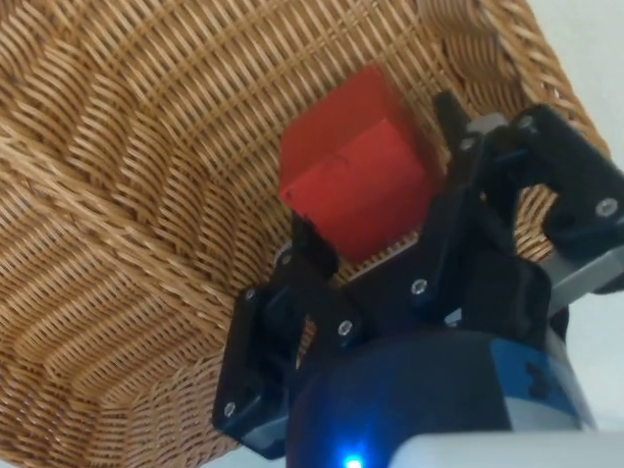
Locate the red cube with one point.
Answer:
[357, 176]

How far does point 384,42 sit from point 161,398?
28.8 centimetres

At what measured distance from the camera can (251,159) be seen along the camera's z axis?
0.314 meters

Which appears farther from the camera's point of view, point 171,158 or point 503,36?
point 171,158

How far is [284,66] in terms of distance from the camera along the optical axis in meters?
0.284

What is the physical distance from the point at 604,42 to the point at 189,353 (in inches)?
11.91

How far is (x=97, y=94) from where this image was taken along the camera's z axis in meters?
0.277

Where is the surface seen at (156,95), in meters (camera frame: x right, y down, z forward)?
(-0.072, -0.064, 0.289)

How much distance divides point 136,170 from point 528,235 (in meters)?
0.197

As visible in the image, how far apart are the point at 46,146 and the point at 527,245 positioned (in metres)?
0.231

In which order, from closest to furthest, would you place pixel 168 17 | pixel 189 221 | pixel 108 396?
pixel 168 17 → pixel 189 221 → pixel 108 396

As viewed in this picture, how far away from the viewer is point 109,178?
26.9cm

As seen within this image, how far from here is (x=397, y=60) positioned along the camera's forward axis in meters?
0.288

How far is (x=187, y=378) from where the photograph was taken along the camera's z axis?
42.6 centimetres

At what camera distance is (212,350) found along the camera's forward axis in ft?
1.365

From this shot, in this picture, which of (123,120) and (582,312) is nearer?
(123,120)

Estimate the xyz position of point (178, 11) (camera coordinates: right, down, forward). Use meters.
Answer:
(-0.056, -0.094, 0.266)

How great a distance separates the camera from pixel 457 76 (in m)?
0.297
